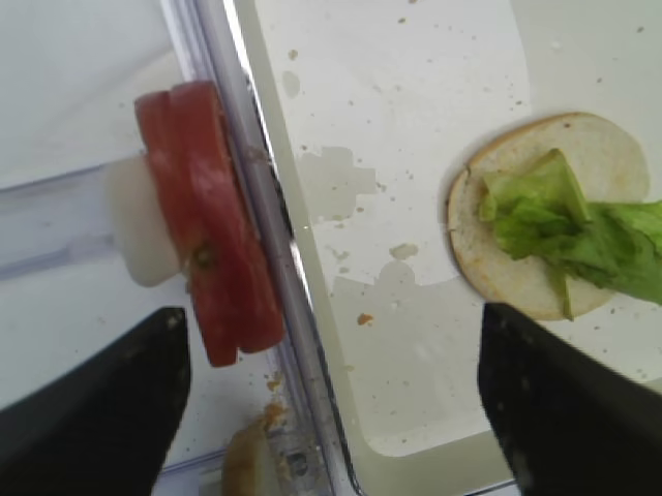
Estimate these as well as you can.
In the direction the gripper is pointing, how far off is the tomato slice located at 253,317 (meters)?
0.035
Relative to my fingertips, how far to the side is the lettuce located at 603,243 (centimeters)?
9.8 to the right
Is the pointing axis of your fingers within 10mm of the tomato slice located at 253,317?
No.
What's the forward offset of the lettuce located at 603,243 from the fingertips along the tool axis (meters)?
0.066
